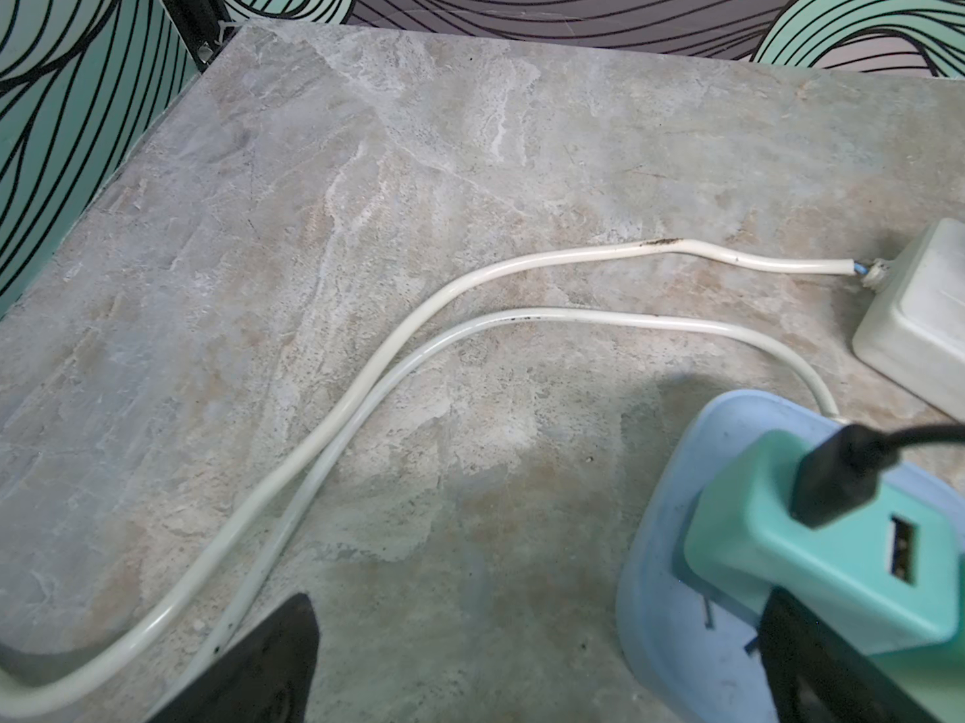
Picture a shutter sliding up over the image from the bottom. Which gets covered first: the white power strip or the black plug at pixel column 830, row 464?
the black plug
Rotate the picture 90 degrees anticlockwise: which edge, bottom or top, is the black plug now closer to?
top
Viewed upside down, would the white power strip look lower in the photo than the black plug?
yes
